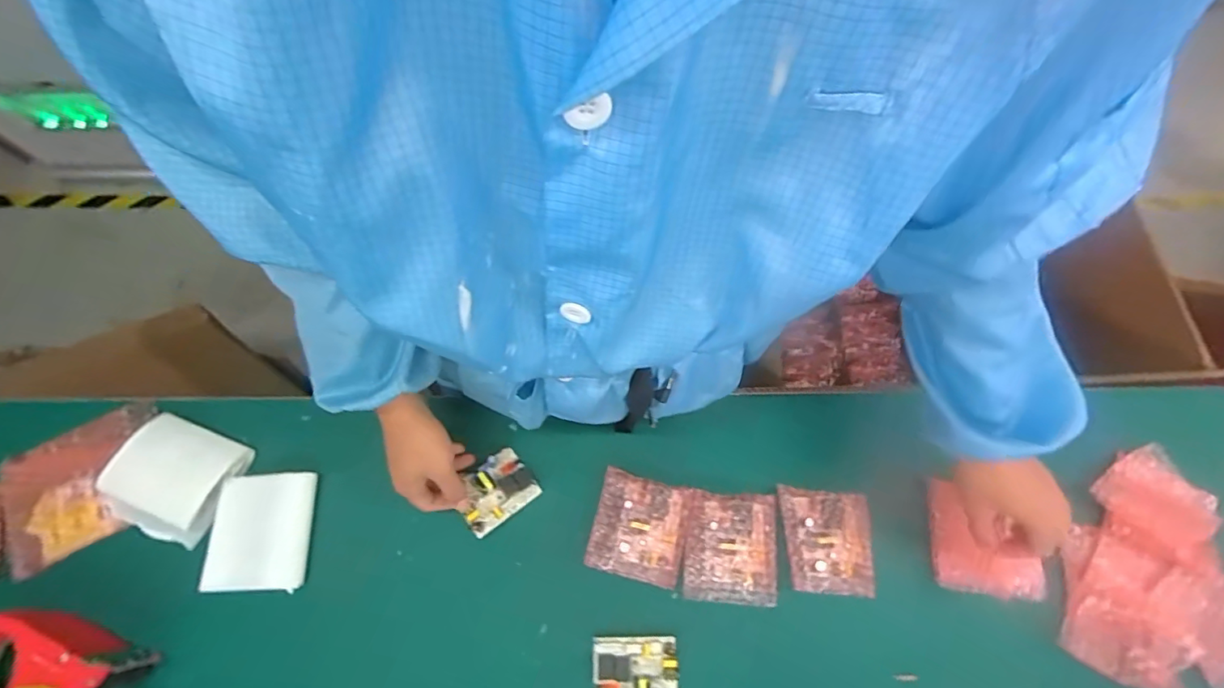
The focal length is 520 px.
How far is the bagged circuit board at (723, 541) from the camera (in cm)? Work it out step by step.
Endpoints: (729, 494), (729, 603)
True size ≈ 11.3 cm
Apparent size = 603 - 494 = 109 px
Distance from the camera = focal length × true size / apparent size = 520 × 11.3 / 109 = 53.9 cm
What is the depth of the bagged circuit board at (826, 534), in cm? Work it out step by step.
Endpoints: (825, 491), (825, 594)
True size ≈ 10.7 cm
Apparent size = 594 - 491 = 103 px
Distance from the camera = focal length × true size / apparent size = 520 × 10.7 / 103 = 54.0 cm
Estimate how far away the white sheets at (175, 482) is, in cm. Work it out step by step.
Endpoints: (211, 430), (144, 533)
True size ≈ 13.3 cm
Apparent size = √((211 - 144)² + (533 - 430)²) = 123 px
Distance from the camera = focal length × true size / apparent size = 520 × 13.3 / 123 = 56.2 cm
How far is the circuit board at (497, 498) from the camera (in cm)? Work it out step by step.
Endpoints: (464, 518), (530, 469)
True size ≈ 9.0 cm
Apparent size = √((530 - 464)² + (518 - 469)²) = 82 px
Distance from the camera = focal length × true size / apparent size = 520 × 9.0 / 82 = 57.1 cm
